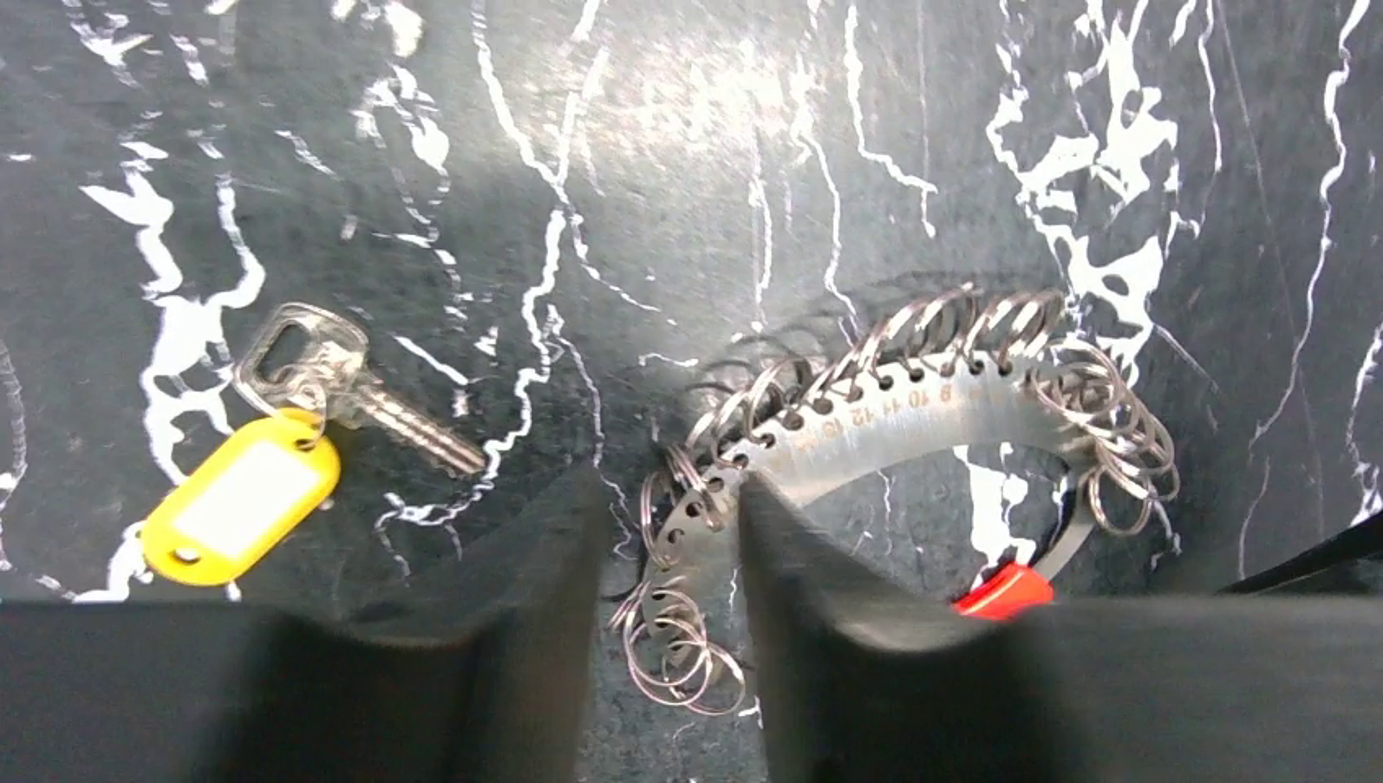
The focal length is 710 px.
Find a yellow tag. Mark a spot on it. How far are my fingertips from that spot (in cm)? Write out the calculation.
Where the fingertips would meet: pixel (667, 482), depth ≈ 14.9 cm
Yellow tag: pixel (261, 482), depth ≈ 14.7 cm
Ahead = object depth − fingertip depth = 14.7 − 14.9 = -0.2 cm
Right of the fingertips ≈ -8.5 cm
Down from the fingertips ≈ 0.0 cm
Total distance = √(ahead² + right² + down²) = √((-0.2)² + (-8.5)² + 0.0²) = 8.5 cm
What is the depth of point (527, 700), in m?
0.080
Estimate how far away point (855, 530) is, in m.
0.185
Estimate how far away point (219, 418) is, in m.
0.148
